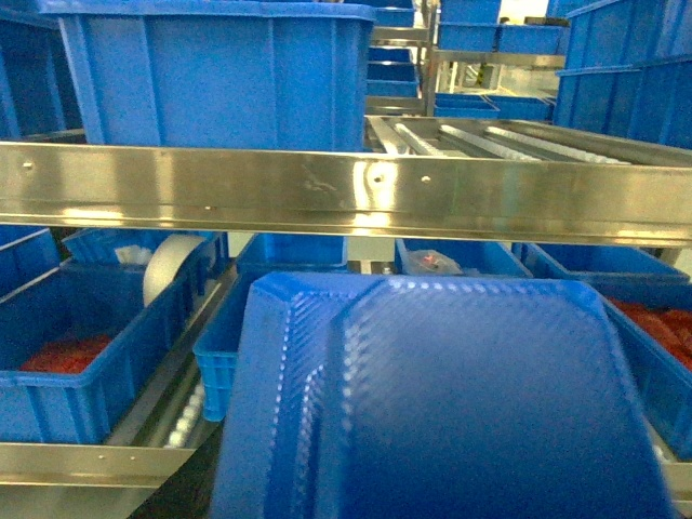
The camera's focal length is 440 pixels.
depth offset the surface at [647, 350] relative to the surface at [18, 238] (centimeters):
-31.5
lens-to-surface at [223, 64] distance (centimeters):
46.6
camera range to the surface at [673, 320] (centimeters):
111.6
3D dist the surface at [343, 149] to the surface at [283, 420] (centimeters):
46.6
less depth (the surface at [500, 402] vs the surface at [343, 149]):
surface at [500, 402]
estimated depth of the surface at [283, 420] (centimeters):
7.0
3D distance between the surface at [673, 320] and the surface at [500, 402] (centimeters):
132.1
